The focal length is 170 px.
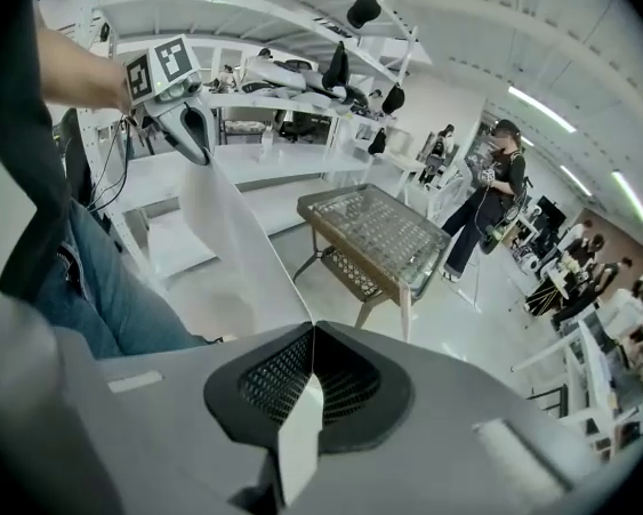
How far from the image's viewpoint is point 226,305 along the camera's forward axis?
1073mm

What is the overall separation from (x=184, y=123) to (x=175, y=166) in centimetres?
99.4

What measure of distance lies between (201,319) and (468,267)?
9.372 ft

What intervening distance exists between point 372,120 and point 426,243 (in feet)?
3.84

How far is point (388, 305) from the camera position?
1311 millimetres

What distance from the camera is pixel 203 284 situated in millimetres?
1122

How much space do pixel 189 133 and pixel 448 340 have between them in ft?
5.96

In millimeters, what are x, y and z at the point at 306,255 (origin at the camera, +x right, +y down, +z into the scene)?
(-126, -18, 1449)

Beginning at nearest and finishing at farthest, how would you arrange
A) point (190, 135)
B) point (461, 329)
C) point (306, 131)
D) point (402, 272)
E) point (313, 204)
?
point (190, 135) < point (402, 272) < point (313, 204) < point (461, 329) < point (306, 131)

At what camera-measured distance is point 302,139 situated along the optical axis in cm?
187.9

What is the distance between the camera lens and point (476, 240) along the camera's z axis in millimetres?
1357

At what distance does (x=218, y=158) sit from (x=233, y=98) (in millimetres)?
535

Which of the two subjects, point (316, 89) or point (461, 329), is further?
point (461, 329)

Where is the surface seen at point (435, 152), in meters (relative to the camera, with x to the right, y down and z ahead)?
(2.490, -2.208, 2.898)

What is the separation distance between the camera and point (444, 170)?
11.499ft

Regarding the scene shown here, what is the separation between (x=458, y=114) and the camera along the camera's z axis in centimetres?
252.1

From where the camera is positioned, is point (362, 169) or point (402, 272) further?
point (362, 169)

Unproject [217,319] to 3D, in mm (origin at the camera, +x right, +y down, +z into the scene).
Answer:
(-671, 414, 1001)

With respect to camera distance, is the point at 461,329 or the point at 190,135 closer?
the point at 190,135

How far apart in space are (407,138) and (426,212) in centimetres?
337.5

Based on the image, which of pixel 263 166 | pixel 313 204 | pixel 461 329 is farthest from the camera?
pixel 461 329

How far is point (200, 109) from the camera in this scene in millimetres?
174

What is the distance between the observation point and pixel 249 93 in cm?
58.3
